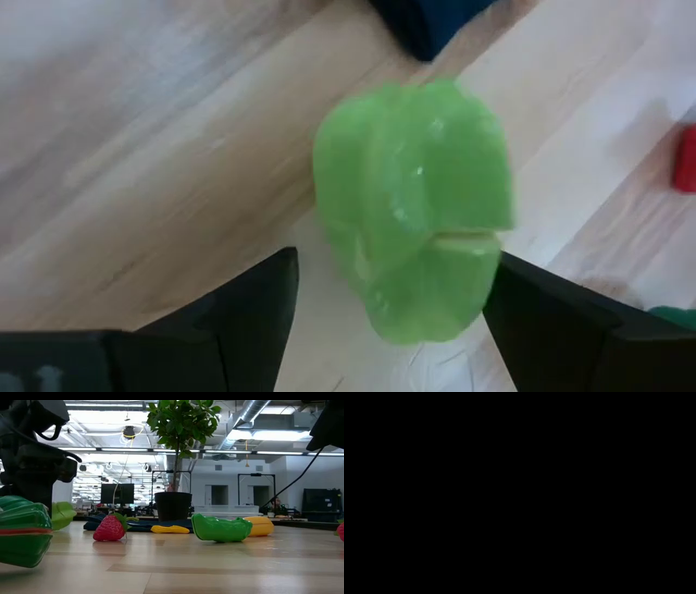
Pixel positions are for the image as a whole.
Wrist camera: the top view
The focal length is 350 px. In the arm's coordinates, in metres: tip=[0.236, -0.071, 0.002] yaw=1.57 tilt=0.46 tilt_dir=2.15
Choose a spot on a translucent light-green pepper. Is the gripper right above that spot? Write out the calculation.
Translucent light-green pepper: at (419, 207)
Spot straight below the gripper: (367, 251)
Error right in the image ≈ -0.002 m
Error up in the image ≈ 0.019 m
Image right, in the arm's axes = (cos(yaw), sin(yaw)) = (cos(1.57), sin(1.57)) = (0.001, 1.000)
Image up, in the arm's axes = (-sin(yaw), cos(yaw)) = (-1.000, 0.001)
Move = error right × image right + error up × image up = -0.002 × (0.001, 1.000) + 0.019 × (-1.000, 0.001) = (-0.019, -0.002) m
Target = tip + move = (0.236, -0.071) + (-0.019, -0.002) = (0.217, -0.073) m
Length of the move = √((-0.019)² + (-0.002)²) = 0.019 m
Lined up (within 0.02 m)? 0.019 < 0.02, so yes
